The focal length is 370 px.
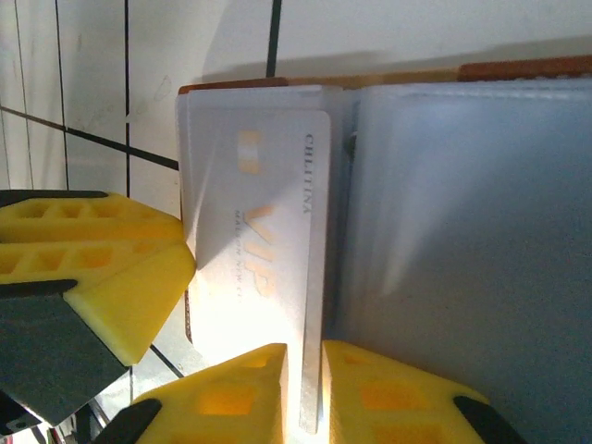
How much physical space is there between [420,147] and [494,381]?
0.168 ft

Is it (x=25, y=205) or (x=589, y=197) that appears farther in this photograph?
(x=25, y=205)

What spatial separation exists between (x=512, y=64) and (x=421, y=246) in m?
0.039

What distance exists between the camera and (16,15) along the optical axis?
0.941ft

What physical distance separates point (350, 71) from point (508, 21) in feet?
0.114

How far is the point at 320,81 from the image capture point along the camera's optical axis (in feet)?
0.315

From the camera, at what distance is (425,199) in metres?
0.079

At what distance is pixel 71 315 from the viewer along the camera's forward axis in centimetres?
9.8

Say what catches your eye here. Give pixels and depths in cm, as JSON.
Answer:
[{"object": "VIP credit card", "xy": [259, 240], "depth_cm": 10.4}, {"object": "grey sleeves", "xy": [462, 240], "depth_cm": 7.6}]

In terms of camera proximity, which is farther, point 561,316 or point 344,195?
point 344,195

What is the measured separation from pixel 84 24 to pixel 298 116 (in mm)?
181

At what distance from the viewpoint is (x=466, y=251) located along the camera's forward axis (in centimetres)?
7.6

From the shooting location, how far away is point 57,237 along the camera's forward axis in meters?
0.121

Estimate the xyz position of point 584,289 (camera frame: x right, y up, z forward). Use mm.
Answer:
(51, -11, 63)

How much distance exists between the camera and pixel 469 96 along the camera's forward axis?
2.80 inches

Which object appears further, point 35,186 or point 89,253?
point 35,186

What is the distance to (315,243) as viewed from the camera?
9.1 centimetres

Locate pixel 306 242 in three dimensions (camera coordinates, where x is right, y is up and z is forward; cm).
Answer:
(0.3, -0.4, 9.2)
